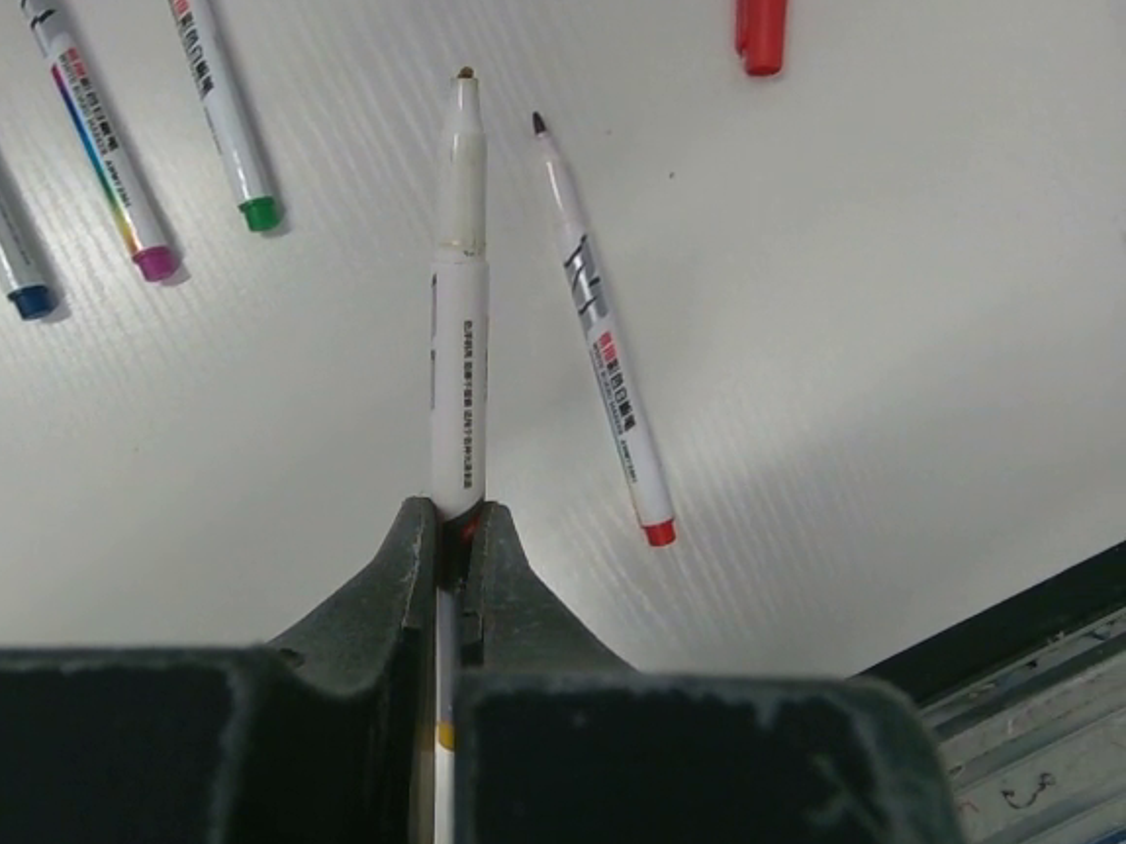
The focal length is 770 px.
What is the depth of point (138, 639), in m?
0.236
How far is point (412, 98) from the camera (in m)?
0.224
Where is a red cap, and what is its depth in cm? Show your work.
Location: (762, 8)
Endpoints: (735, 14), (786, 14)
Size in the image = 786 - 735 = 51 px
Physical size ~ 1.4 cm
Depth = focal length * physical size / size in the image = 770 * 1.4 / 51 = 21.1 cm
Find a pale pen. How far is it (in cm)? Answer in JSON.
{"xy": [461, 306], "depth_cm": 12.8}
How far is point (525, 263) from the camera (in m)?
0.231
